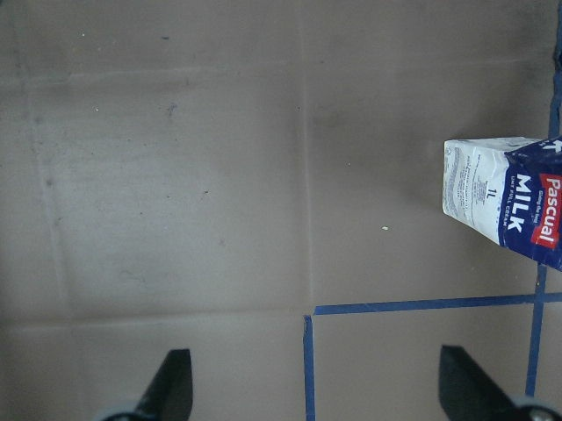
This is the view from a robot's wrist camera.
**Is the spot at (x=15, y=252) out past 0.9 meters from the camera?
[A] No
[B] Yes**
[A]

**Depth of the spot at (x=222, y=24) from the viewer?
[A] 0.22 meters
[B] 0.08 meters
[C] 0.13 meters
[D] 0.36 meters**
[D]

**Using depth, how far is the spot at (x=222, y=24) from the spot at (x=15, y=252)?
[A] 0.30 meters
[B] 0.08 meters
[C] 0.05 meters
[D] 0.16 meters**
[A]

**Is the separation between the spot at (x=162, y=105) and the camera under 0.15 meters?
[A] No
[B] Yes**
[A]

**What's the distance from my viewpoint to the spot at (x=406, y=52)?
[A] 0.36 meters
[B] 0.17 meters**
[A]

